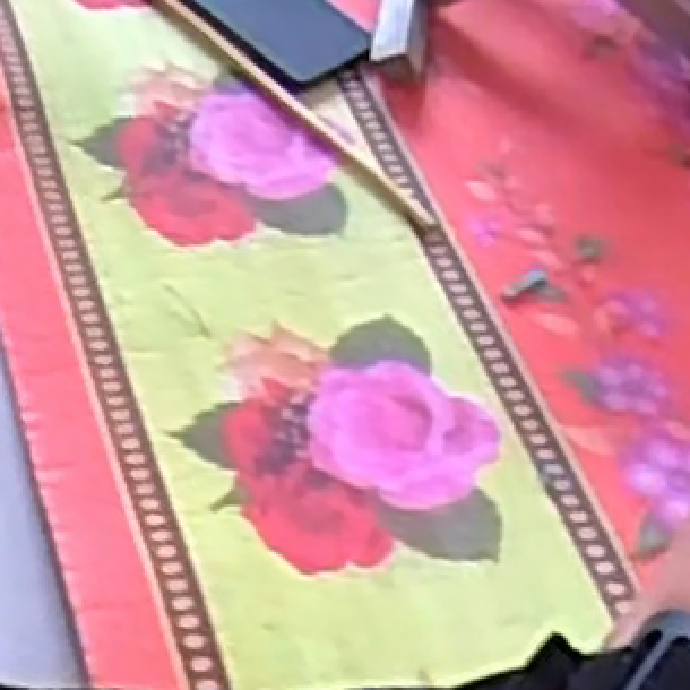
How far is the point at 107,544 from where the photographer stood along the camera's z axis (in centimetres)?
80.4

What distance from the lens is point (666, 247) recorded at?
0.999 meters

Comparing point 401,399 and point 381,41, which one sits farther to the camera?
point 381,41

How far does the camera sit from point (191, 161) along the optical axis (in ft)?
3.241

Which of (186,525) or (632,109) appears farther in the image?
(632,109)

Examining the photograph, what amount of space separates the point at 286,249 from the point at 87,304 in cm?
12.5

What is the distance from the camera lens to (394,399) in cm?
90.7

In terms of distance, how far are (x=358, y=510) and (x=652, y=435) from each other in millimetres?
178

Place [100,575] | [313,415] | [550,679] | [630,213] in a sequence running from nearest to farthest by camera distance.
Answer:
[550,679], [100,575], [313,415], [630,213]

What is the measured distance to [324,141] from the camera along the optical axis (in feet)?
3.304

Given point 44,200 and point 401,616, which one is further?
point 44,200

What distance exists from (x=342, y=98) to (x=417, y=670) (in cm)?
39.5

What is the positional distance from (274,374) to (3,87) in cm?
27.0

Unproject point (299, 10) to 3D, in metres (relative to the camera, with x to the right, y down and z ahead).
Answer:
(-0.030, -0.227, 1.071)

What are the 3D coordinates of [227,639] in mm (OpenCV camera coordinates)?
(-57, 140, 780)

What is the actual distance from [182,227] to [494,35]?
0.902 ft

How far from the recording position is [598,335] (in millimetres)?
954

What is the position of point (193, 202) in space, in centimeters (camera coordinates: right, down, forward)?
(-9.2, -8.6, 96.6)

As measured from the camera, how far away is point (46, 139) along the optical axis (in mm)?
979

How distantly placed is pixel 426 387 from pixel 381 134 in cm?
18.8

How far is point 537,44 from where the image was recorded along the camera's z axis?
1070 millimetres

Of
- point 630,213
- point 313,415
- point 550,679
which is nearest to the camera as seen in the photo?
point 550,679

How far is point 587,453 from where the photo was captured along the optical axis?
902 millimetres
